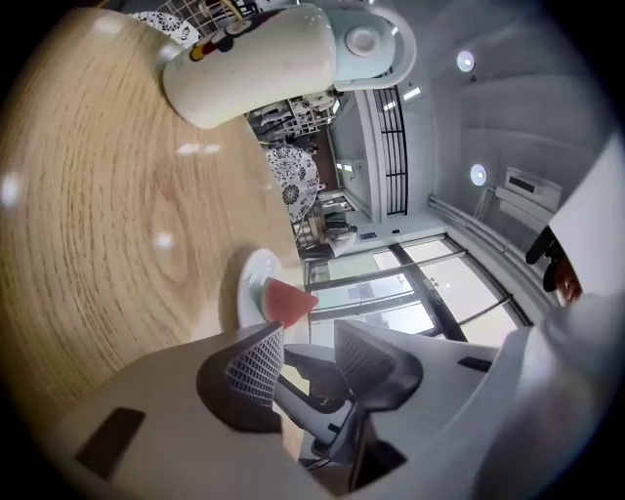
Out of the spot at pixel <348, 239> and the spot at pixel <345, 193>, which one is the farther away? The spot at pixel <345, 193>, I'd say.
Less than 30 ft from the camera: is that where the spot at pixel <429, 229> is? yes
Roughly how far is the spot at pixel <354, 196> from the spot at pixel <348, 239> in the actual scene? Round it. roughly 10 ft
